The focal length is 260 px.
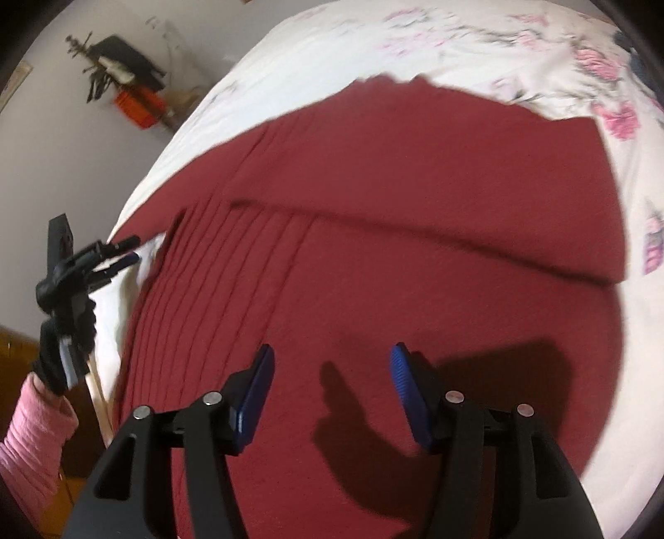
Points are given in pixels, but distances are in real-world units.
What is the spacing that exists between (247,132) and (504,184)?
0.36 metres

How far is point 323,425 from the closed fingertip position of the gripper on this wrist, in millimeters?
58

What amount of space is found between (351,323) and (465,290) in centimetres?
7.6

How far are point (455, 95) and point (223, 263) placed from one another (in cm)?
30.4

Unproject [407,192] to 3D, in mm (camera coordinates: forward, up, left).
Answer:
(183, 69, -59)

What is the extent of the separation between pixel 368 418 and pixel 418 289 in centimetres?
8.5

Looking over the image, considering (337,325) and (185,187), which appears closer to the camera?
(337,325)

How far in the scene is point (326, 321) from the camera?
0.17 metres

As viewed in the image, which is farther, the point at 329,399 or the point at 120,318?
the point at 120,318

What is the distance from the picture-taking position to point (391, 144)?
0.21 metres

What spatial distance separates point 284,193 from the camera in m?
0.24

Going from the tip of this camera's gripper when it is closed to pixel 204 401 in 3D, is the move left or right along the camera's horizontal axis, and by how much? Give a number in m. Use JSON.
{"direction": "left", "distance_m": 0.043}

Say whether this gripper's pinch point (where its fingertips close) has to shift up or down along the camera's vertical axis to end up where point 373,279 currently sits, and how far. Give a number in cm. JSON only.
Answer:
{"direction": "up", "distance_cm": 3.9}

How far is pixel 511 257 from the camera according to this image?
133 mm

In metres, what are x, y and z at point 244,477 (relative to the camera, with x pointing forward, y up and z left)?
(0.149, -0.154, 0.069)

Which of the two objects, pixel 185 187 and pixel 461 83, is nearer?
pixel 461 83

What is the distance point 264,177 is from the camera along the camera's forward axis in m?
0.27

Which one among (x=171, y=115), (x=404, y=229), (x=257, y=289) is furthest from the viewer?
(x=171, y=115)

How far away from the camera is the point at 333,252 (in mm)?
188

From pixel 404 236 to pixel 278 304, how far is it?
0.10 meters

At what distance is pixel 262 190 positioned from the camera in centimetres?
25.7

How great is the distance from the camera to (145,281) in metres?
0.28

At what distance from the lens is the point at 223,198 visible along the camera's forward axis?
0.28m

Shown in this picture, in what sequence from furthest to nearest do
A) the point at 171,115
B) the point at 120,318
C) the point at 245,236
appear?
the point at 171,115 → the point at 120,318 → the point at 245,236

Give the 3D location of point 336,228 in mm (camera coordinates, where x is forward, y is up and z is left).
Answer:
(196, 42, -4)

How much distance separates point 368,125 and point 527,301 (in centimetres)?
22.3

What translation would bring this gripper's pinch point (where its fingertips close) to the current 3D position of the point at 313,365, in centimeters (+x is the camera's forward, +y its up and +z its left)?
(3.3, -1.9, 1.3)
